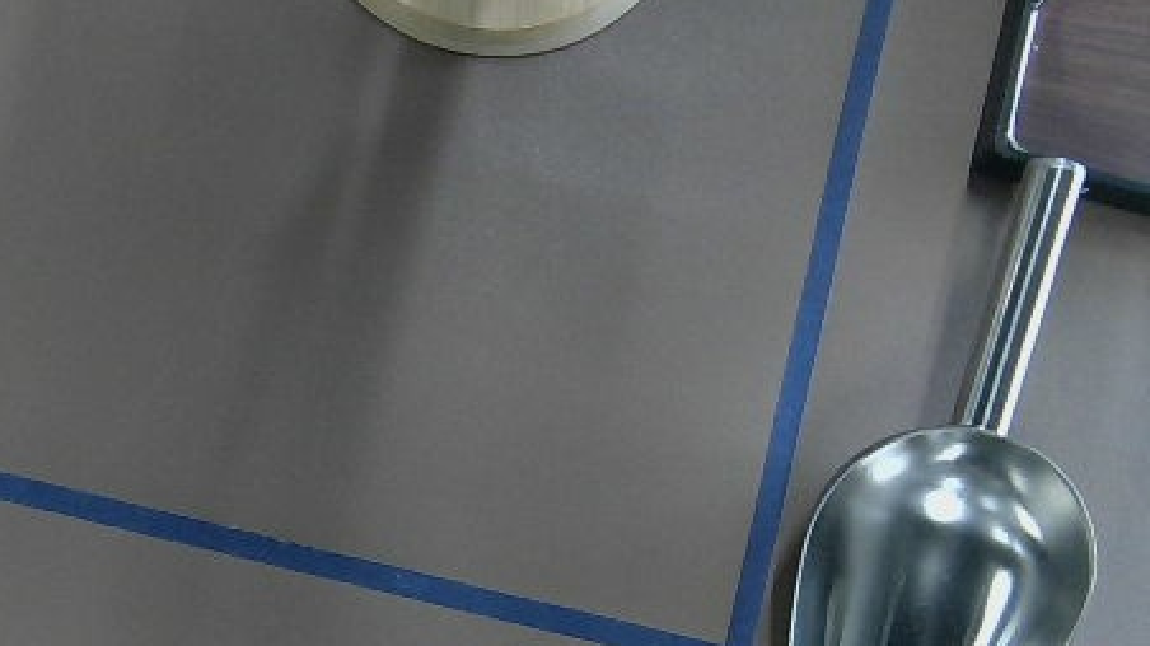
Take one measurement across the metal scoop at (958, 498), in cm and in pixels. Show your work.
True span ≈ 8.5 cm
Opposite edges: (859, 458), (1092, 554)
Apparent span = √((1092 - 859)² + (554 - 458)²) = 252 px
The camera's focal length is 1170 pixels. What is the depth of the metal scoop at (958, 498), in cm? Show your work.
Depth = focal length × true span / apparent span = 1170 × 8.5 / 252 = 39.5 cm
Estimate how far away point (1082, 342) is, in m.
0.45
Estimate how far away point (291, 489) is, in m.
0.43
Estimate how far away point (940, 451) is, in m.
0.40
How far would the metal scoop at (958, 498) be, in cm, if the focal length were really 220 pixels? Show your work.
Depth = focal length × true span / apparent span = 220 × 8.5 / 252 = 7.4 cm
